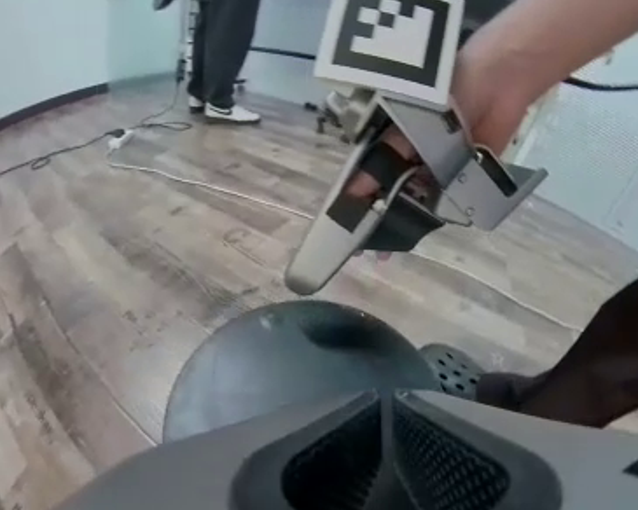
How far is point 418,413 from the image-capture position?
3.20 inches

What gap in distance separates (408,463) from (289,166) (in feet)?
3.602

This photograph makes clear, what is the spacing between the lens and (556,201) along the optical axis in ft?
4.043

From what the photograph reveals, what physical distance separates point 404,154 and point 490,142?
0.218ft

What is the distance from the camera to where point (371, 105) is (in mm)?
114

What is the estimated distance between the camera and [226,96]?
136.5 cm

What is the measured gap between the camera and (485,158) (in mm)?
143

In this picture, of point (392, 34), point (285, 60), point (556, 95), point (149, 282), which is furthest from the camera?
point (285, 60)

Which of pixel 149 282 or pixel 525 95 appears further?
pixel 149 282

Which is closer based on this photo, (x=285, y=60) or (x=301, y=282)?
(x=301, y=282)

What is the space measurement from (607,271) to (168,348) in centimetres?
164.4

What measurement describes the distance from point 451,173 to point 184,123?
1.692 meters

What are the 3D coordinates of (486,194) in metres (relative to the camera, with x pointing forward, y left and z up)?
(0.137, -0.101, 0.039)

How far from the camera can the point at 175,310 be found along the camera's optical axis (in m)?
0.520

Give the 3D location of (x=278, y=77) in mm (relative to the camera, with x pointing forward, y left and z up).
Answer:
(2005, 389, 1457)

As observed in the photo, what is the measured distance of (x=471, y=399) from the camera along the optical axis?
33.0 cm

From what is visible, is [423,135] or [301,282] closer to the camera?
[423,135]

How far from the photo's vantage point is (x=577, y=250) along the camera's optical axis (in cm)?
87.0

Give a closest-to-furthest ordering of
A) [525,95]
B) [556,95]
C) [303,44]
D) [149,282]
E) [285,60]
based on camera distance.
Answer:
1. [525,95]
2. [149,282]
3. [556,95]
4. [303,44]
5. [285,60]

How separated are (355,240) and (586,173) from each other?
74.27 inches

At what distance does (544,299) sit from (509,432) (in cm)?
85.4

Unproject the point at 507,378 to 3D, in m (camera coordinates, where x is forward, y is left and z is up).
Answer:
(0.312, -0.282, -0.195)

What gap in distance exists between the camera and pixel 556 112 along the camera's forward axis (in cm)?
102.2
